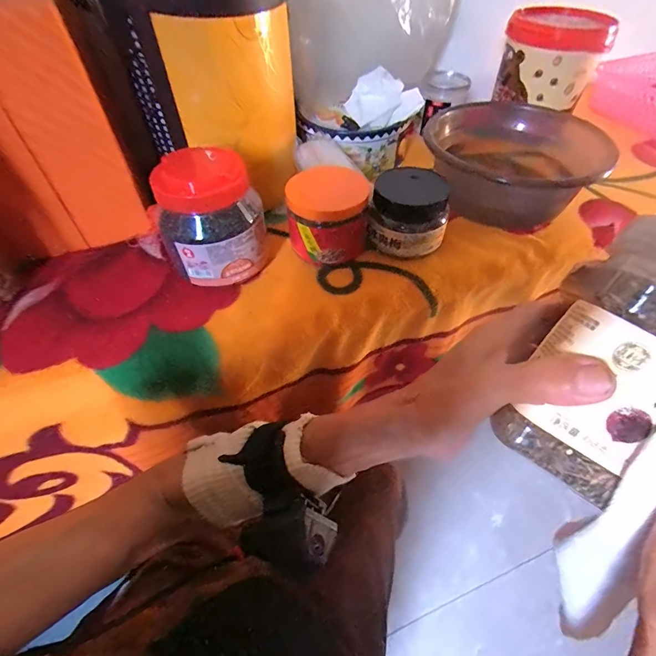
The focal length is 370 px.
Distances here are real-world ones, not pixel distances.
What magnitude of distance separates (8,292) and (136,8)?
334 millimetres

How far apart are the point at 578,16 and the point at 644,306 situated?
2.405ft

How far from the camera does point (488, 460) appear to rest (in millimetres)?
1074

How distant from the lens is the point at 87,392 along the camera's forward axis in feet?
1.228

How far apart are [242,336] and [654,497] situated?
1.160 feet

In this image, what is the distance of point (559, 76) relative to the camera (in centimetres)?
60.7

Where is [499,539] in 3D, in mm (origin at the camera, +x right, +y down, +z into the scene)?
(449, 553, 966)

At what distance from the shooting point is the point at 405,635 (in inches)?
35.09

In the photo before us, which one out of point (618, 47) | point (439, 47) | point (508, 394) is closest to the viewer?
point (508, 394)

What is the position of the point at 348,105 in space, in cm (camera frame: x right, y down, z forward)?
(3.3, -34.9, 57.9)

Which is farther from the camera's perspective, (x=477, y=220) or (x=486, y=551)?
(x=486, y=551)

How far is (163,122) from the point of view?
1.495 feet

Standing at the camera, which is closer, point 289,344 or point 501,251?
point 289,344

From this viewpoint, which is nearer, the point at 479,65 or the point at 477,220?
the point at 477,220

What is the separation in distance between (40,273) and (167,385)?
219 millimetres

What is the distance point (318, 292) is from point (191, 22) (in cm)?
29.9

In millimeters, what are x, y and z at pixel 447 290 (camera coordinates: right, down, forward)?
(154, -48, 476)

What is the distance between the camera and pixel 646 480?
0.531 feet

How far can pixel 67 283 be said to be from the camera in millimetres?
453

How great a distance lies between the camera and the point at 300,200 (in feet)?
1.474

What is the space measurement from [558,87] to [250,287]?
62.1 cm

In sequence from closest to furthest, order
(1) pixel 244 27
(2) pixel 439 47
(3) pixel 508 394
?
(3) pixel 508 394, (1) pixel 244 27, (2) pixel 439 47

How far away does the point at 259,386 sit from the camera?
0.451 m
